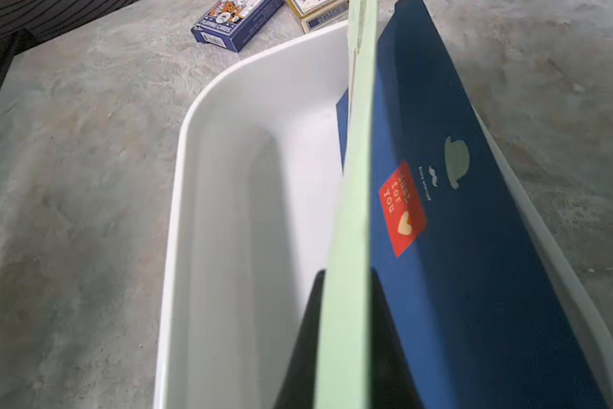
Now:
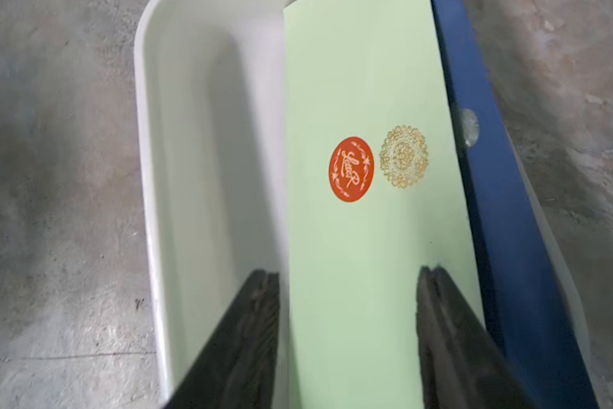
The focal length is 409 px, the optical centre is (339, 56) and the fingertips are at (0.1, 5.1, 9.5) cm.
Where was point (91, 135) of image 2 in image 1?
[150, 231]
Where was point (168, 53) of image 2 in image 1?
[210, 147]
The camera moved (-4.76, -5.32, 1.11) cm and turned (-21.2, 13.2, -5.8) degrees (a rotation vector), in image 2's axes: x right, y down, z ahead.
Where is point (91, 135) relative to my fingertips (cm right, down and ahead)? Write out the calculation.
Same point in image 1: (150, 231)
Lens distortion: small, but non-square pixels can throw off triangulation
Depth by eye ≈ 25.3 cm
Right of the camera ≈ -15.5 cm
Down from the camera ≈ 4.6 cm
Offset = (right, down, depth) − fingertips = (-15.5, 4.6, 25.3) − (0.1, 5.1, 9.5) = (-15.6, -0.5, 15.8) cm
Between the fingers? no
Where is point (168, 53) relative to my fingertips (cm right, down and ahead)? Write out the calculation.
Same point in image 1: (210, 147)
Lens distortion: small, but non-square pixels can throw off triangulation
Depth by eye ≈ 23.1 cm
Right of the camera = (x − centre x) × depth / focal length = (168 − 339) × 23.1 / 409 = -9.7 cm
Down from the camera = (y − centre y) × depth / focal length = (53 − 56) × 23.1 / 409 = -0.2 cm
Offset = (right, down, depth) − fingertips = (-9.7, -0.2, 23.1) − (0.1, 5.1, 9.5) = (-9.8, -5.3, 13.6) cm
Between the fingers? no
